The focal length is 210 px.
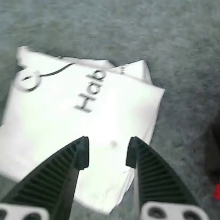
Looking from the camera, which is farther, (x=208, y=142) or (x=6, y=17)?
(x=6, y=17)

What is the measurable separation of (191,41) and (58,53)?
0.585ft

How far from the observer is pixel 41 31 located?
0.29 meters

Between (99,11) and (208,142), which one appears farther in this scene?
(99,11)

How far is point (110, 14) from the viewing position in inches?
11.49

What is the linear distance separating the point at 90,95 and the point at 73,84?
0.081 ft

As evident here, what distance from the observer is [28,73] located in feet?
0.83

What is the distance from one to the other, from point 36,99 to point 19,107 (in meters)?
0.02

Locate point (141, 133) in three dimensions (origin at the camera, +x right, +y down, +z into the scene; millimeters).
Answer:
(37, 28, 241)

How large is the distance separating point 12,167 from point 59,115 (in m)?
0.08

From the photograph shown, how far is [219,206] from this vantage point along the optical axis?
9.00 inches

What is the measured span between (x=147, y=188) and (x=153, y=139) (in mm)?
162

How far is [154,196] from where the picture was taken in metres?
0.09

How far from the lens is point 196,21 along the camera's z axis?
0.28 metres

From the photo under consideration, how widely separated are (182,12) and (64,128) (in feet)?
0.73

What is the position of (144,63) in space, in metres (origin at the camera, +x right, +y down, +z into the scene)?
(0.044, -0.059, 0.261)

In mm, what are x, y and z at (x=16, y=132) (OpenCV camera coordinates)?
(-110, 27, 243)

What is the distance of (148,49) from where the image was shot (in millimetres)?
276

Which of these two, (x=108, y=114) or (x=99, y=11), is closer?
(x=108, y=114)

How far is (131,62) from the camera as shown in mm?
272

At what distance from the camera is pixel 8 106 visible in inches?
9.90
